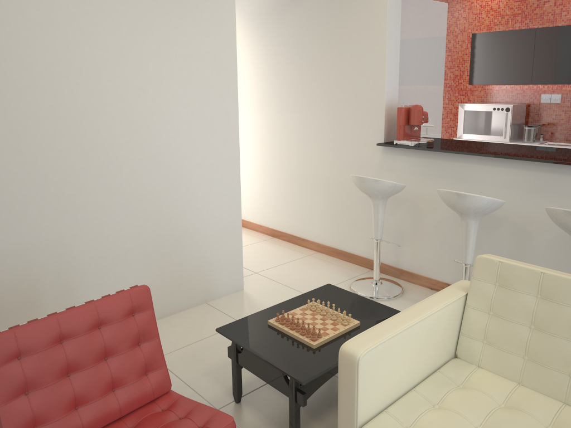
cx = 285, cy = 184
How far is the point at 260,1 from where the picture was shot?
5.28m

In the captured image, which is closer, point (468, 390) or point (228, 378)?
point (468, 390)

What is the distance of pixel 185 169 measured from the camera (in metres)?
3.68

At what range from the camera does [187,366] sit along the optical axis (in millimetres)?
3078

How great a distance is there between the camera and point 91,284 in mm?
3310

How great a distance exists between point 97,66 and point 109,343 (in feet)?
5.95

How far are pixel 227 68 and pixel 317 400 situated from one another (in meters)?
2.43

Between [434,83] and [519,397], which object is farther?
[434,83]

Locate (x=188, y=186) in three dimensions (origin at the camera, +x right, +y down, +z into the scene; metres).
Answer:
(-0.73, 0.01, 3.72)

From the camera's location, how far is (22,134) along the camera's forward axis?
9.51 ft

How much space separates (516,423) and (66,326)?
1.81 m

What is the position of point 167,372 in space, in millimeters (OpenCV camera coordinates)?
(-549, 875, 2300)

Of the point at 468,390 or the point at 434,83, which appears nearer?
the point at 468,390

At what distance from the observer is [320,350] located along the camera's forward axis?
8.08 feet

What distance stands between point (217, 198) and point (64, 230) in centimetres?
117

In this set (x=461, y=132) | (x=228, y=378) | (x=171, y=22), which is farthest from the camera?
(x=461, y=132)

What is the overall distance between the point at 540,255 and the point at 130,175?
2.92m

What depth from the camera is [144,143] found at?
3.42m

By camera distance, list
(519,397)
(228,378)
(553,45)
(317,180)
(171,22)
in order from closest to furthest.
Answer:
(519,397) < (228,378) < (171,22) < (317,180) < (553,45)

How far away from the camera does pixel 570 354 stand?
6.55 feet

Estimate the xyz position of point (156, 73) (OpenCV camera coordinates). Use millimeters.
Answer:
(-893, -768, 3414)

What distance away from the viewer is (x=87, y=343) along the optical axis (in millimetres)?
2053

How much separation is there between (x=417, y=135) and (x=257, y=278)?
1905mm
